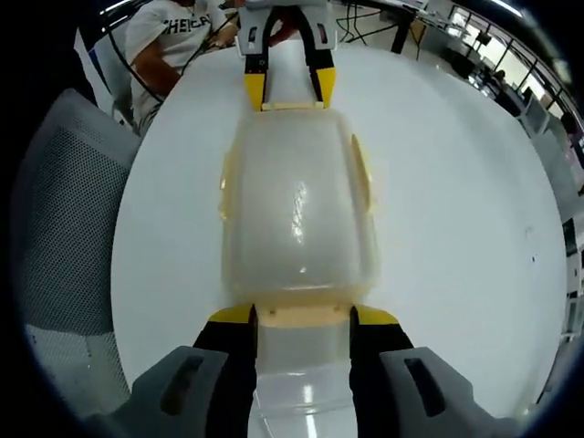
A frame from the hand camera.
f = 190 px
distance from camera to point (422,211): 15 centimetres
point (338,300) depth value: 12 centimetres
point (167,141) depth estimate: 18 centimetres
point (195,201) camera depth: 15 centimetres
